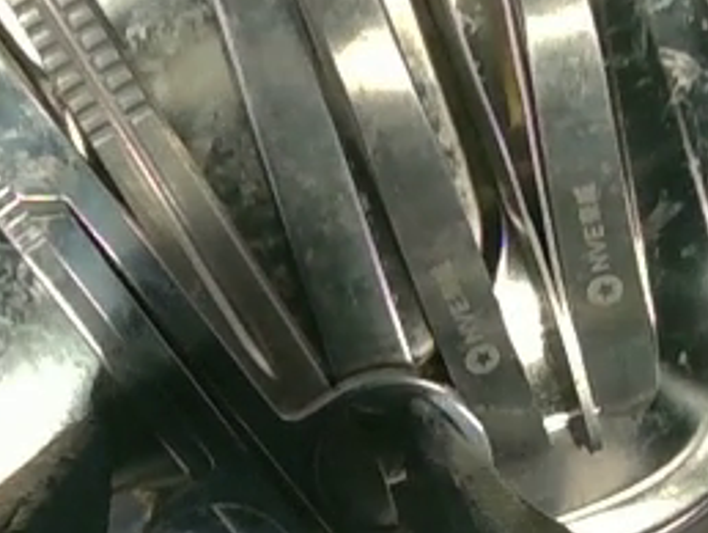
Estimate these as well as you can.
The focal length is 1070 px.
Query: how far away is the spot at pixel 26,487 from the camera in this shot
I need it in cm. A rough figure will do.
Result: 11
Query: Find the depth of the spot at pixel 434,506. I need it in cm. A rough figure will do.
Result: 12
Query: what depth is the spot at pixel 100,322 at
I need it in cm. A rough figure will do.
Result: 15
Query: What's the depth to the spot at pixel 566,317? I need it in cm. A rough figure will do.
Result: 15
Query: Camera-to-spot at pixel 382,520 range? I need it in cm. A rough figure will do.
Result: 16
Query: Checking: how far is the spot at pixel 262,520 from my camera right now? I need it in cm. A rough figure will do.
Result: 15
